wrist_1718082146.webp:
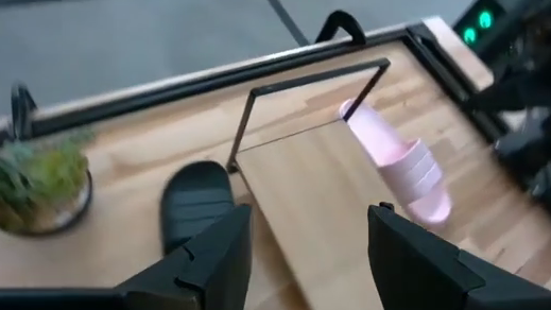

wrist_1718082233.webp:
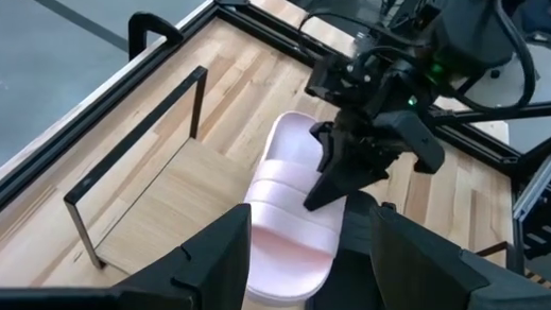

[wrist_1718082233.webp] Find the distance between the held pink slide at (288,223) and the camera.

0.330 metres

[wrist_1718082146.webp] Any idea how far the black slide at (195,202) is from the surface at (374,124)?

0.340 metres

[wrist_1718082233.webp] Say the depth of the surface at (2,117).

1.409 metres

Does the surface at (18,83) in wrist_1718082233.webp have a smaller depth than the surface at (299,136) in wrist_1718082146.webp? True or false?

false

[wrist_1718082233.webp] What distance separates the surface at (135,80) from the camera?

0.574 metres

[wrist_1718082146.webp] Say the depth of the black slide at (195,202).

0.425 metres

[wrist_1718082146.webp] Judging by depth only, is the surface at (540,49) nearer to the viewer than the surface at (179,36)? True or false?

true

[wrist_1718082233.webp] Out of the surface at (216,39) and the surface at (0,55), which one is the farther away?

the surface at (0,55)

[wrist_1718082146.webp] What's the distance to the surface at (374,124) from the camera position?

0.599 metres

